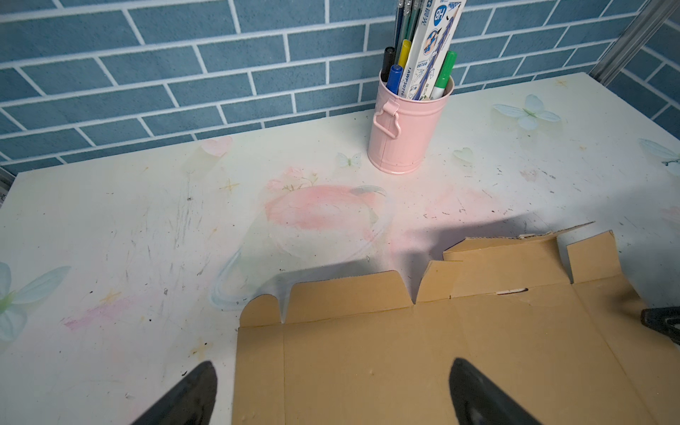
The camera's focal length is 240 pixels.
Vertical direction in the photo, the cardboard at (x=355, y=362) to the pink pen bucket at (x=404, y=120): up.
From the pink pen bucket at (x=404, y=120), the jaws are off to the left as seen in the photo.
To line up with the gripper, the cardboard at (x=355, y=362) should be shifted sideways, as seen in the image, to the left.
